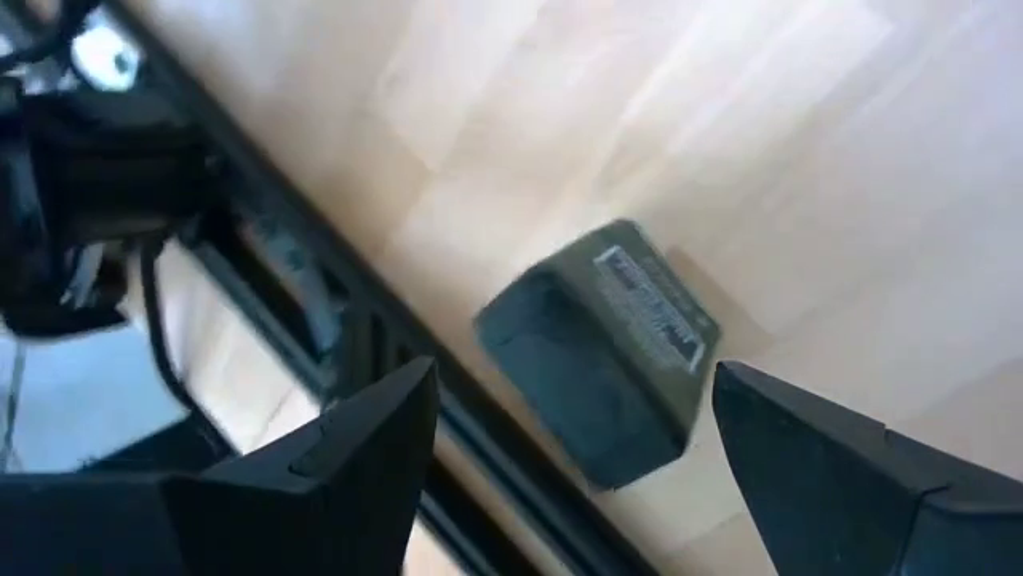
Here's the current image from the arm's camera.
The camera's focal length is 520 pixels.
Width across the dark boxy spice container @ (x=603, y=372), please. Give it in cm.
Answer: About 5.5 cm, judging by the image.
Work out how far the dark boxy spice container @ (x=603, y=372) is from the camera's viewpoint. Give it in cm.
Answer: 12.2 cm or so.
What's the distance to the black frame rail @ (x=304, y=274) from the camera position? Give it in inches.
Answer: Estimated at 9.3 in.
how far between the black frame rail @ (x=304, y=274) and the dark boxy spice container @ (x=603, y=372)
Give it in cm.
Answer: Approximately 16.7 cm.
